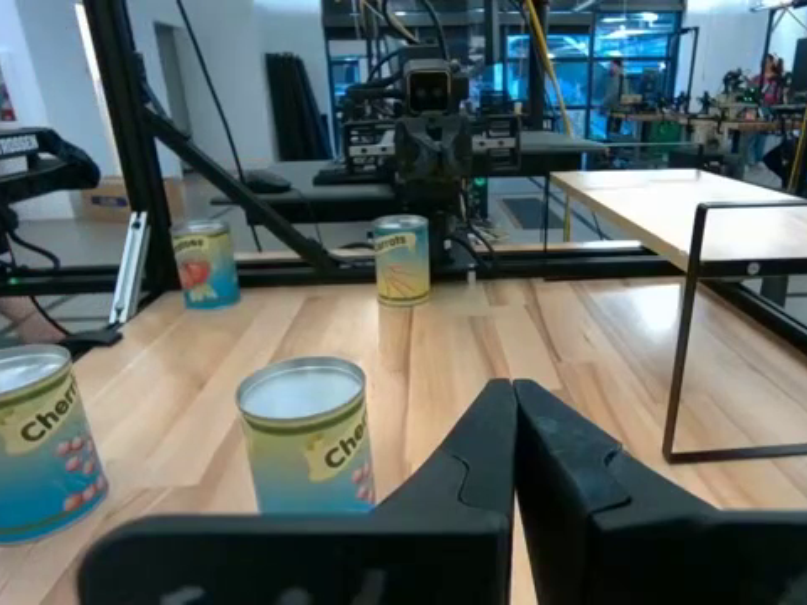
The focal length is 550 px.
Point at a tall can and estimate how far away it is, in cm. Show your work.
Pixel: (205, 263)
Edge pixels: (198, 221), (214, 309)
Size in pixels = sqrt((214 - 198)^2 + (309 - 221)^2) = 89 px
Real size: about 10.7 cm
Distance = focal length * real size / size in pixels = 550 * 10.7 / 89 = 66.1 cm
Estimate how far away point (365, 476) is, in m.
0.300
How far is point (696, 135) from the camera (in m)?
4.265
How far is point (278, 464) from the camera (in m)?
0.269
